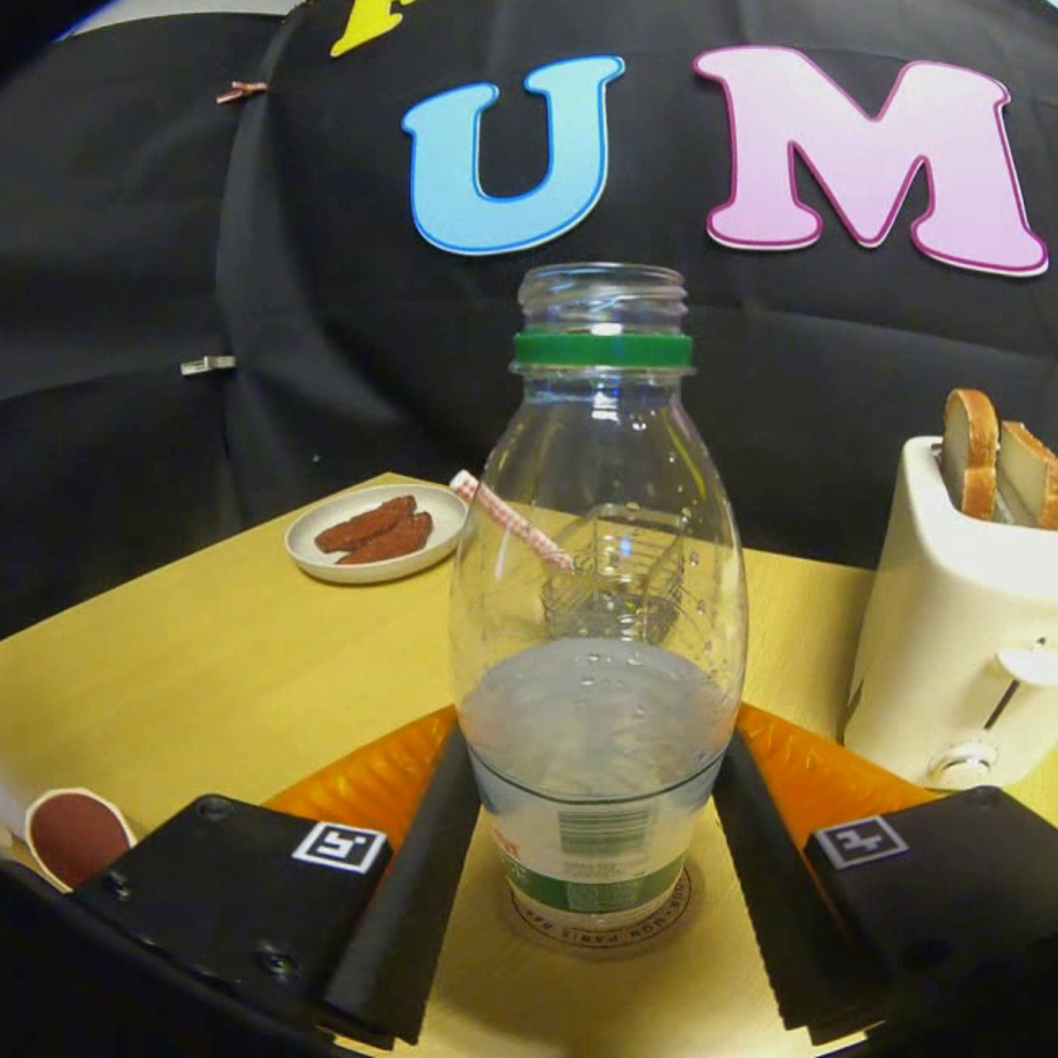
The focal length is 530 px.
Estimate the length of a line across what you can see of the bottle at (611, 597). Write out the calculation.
Physical size ≈ 5.8 cm
Edge pixels: (452, 597), (744, 597)
Apparent size = 744 − 452 = 292 px
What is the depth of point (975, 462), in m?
0.210
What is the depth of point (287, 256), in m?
0.762
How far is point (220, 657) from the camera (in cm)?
33.9
